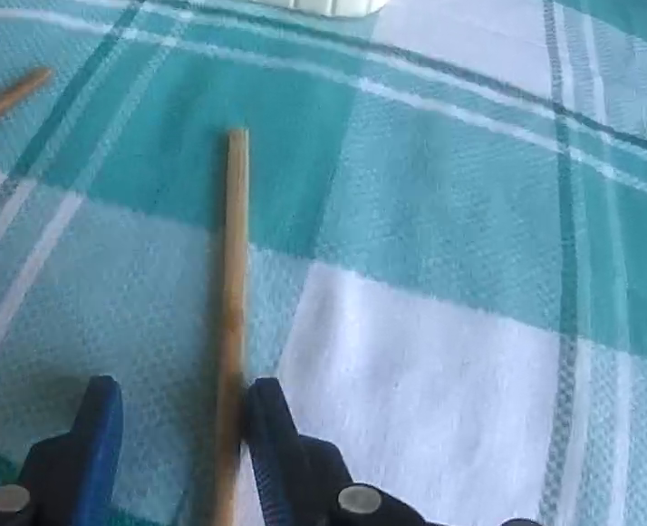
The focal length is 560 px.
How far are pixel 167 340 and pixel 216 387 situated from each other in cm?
1.7

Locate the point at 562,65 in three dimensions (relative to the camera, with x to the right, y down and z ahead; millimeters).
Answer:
(108, -81, 216)

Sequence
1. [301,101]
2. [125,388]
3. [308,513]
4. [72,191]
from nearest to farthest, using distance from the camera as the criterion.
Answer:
[308,513] → [125,388] → [72,191] → [301,101]

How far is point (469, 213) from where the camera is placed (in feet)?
0.55

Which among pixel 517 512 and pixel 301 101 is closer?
pixel 517 512

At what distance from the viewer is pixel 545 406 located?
140 millimetres

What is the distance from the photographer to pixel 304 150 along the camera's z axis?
167 millimetres

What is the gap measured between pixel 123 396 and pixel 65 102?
0.10 m

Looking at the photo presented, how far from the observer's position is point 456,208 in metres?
0.17

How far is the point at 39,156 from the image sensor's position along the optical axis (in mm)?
151

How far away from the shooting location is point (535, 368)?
0.14 meters

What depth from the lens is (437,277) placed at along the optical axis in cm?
15.3

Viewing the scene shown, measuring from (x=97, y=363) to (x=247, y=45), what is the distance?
0.12 meters

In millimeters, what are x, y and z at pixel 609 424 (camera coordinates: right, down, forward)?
(84, 45, 140)

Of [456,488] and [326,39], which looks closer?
[456,488]

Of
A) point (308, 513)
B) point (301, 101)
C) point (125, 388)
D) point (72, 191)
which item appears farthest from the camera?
point (301, 101)

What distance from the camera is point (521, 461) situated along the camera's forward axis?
131 mm

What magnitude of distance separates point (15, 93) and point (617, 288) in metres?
0.21

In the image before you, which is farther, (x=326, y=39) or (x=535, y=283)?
(x=326, y=39)

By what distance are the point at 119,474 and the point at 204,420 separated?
0.92 inches

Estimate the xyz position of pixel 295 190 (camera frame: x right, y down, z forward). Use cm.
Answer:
(-0.8, -2.0, 15.9)

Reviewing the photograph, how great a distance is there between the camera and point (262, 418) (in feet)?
0.35

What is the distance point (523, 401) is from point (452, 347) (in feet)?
0.08
